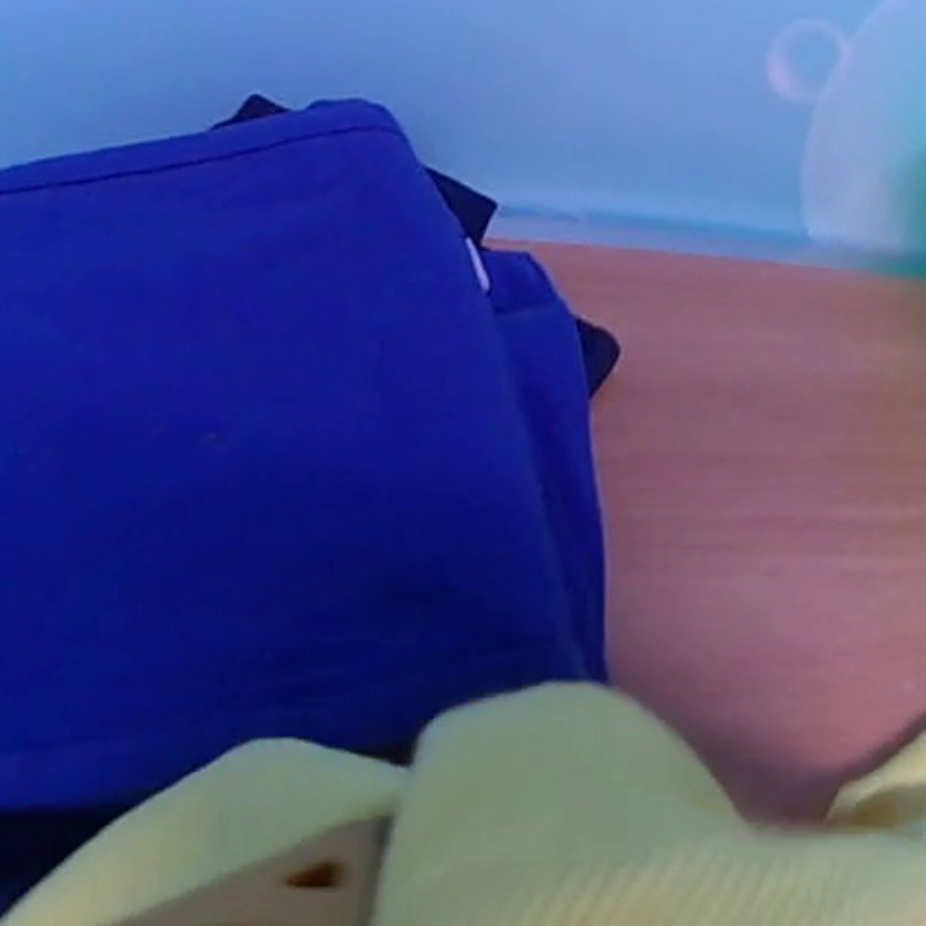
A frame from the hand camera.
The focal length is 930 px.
The straight-line distance between the gripper tips and the yellow trousers at (594, 878) is 3 centimetres.
